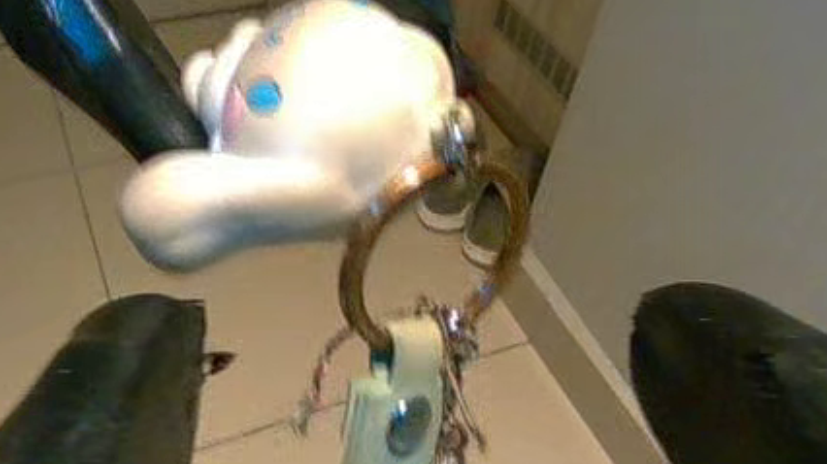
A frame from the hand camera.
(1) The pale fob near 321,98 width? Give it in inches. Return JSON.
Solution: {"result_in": 1.2}
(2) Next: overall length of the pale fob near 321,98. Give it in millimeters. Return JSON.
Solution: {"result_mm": 51}
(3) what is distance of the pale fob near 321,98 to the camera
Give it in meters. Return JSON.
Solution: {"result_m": 0.105}
